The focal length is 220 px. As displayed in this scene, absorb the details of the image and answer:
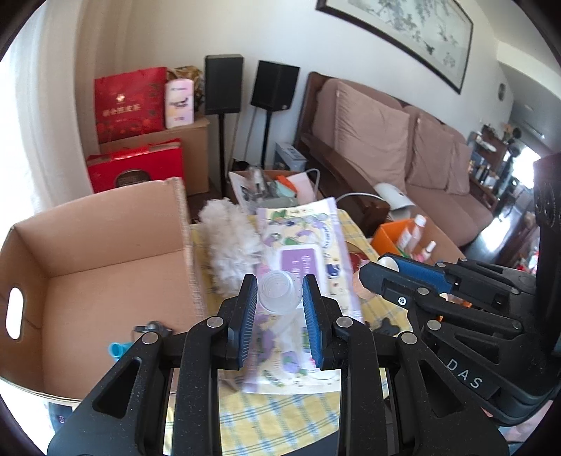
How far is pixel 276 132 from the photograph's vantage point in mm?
1110

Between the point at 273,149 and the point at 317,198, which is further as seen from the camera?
the point at 273,149

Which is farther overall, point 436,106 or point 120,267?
point 436,106

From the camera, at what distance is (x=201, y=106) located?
2.421 feet

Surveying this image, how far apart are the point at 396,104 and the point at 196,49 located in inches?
44.61

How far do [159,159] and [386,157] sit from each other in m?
1.03

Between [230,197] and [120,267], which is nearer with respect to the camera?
[120,267]

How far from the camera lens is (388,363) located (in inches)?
2.46

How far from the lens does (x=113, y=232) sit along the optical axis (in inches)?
10.23

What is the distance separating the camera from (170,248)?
0.33m

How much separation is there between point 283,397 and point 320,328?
0.688 feet

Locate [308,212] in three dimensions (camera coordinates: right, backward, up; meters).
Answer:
(0.056, -0.398, 0.026)

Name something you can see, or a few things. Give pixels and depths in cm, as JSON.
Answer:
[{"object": "fluffy white duster", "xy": [228, 246], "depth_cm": 30.8}, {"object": "small bottle", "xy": [277, 293], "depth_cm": 13.3}]

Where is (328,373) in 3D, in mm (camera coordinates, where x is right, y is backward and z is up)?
(55, -196, -164)

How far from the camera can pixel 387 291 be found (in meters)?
0.12

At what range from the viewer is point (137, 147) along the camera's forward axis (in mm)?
521

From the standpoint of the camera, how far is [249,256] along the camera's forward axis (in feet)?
1.01
